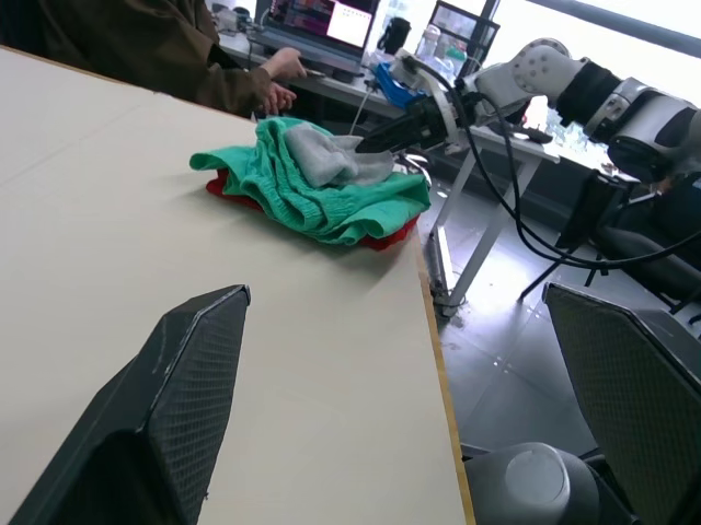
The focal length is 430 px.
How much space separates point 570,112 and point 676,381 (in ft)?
1.458

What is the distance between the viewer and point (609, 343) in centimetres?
7.7

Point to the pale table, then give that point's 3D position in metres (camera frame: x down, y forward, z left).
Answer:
(165,219), at (-0.040, 0.399, 0.173)

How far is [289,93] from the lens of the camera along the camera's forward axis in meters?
0.969

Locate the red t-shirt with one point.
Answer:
(380, 243)

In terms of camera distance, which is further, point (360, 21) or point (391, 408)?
point (360, 21)

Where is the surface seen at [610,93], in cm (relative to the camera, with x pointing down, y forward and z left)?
(-16.2, 40.8, -25.0)

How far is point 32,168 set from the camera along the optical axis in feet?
1.321

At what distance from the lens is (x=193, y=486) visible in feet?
0.219

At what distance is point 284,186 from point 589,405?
1.311 ft

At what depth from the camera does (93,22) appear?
81.4cm

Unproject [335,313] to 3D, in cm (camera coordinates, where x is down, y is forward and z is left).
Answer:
(4.3, 35.8, 1.3)

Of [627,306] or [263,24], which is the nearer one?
[627,306]

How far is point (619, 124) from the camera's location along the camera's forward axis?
405 mm

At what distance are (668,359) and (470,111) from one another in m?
0.456

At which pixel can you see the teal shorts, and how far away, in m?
(312,186), 0.465 m

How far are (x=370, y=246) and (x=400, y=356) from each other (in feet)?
0.510

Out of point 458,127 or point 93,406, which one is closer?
point 93,406

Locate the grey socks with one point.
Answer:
(330, 159)

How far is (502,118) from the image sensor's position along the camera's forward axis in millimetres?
469

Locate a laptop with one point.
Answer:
(312, 22)

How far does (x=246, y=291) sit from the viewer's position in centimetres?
10.2
